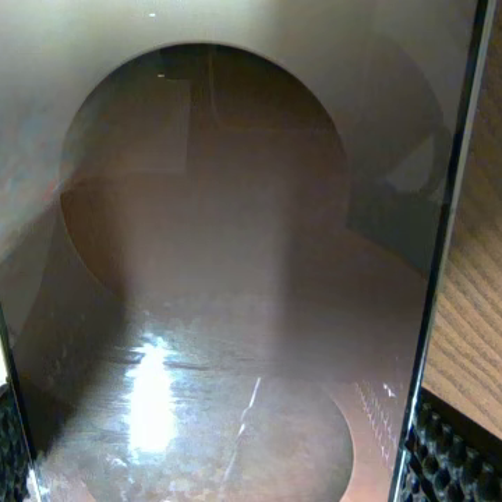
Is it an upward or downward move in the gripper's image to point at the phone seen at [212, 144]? up
